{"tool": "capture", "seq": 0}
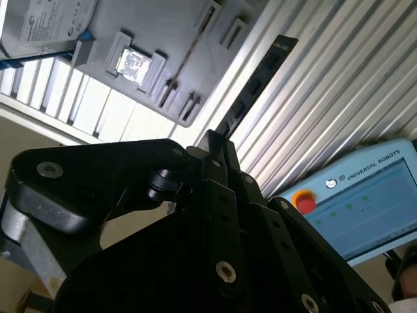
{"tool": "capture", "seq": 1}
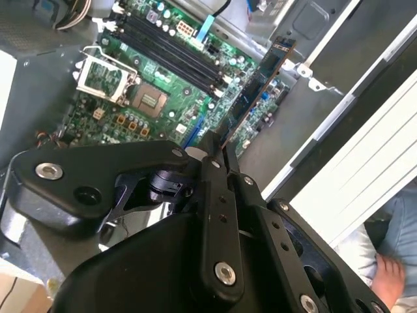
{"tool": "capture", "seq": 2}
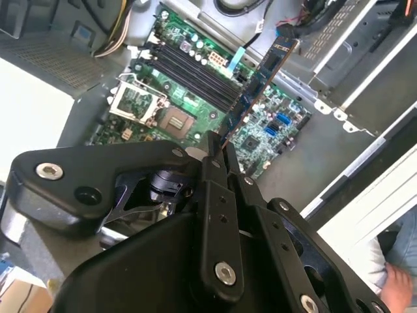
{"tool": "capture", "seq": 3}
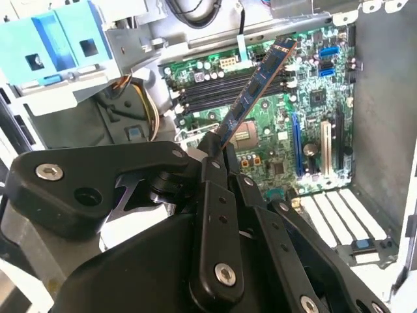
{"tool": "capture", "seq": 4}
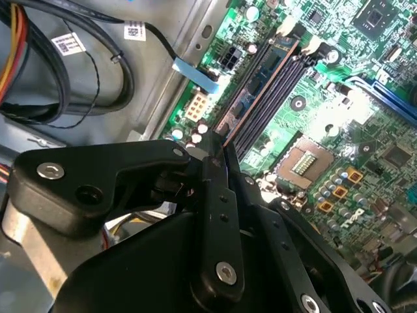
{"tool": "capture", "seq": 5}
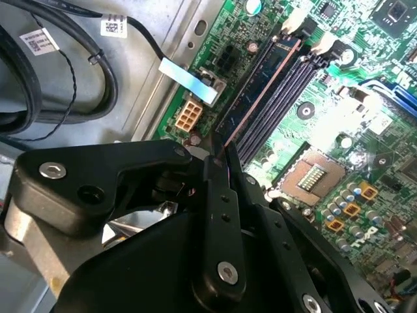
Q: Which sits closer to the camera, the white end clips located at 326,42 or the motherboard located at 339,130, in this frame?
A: the white end clips
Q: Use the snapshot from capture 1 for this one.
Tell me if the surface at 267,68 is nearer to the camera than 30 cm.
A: yes
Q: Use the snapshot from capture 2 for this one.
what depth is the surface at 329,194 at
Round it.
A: 25 cm
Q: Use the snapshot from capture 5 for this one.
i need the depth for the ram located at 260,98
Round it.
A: 16 cm
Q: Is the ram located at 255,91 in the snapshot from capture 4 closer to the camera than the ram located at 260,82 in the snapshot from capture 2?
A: no
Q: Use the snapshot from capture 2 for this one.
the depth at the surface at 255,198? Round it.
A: 11 cm
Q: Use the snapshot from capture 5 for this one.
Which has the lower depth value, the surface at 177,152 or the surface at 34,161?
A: the surface at 34,161
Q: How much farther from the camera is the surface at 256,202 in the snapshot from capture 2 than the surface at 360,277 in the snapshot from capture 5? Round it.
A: 2 cm
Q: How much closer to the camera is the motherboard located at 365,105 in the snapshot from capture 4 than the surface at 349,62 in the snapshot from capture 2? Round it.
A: 15 cm
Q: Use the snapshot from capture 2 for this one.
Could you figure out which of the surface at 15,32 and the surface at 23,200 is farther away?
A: the surface at 15,32
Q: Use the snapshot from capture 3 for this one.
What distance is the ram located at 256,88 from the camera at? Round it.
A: 14 cm
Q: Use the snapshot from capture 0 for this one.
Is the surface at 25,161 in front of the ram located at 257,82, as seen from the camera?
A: yes
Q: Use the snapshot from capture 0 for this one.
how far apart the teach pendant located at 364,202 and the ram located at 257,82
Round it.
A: 37 cm
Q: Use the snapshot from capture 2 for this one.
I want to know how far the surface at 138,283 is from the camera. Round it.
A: 6 cm
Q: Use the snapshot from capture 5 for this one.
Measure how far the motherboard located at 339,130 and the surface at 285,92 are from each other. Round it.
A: 5 cm
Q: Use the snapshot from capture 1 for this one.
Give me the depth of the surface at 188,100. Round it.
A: 36 cm
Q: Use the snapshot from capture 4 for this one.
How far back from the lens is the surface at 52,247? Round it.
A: 6 cm
